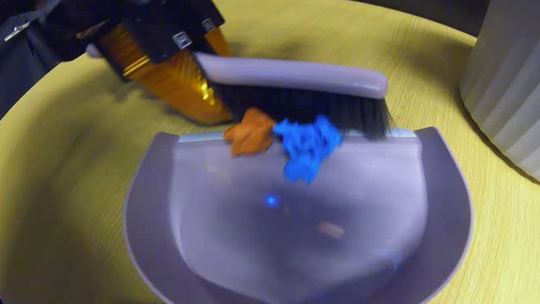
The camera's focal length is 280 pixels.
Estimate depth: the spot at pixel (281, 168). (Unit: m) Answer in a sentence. The camera's distance to the spot at pixel (281, 168) comes out to 0.189 m.
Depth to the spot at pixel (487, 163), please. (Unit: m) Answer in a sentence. Measured from the camera, the spot at pixel (487, 163) is 0.182 m away.
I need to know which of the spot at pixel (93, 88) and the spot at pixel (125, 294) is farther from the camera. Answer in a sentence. Comparing the spot at pixel (125, 294) and the spot at pixel (93, 88), the more distant object is the spot at pixel (93, 88).
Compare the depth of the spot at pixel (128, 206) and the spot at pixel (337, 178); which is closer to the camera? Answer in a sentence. The nearer to the camera, of the spot at pixel (128, 206) and the spot at pixel (337, 178), is the spot at pixel (128, 206).
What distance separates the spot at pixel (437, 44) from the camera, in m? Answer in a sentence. The spot at pixel (437, 44) lies at roughly 0.326 m from the camera.
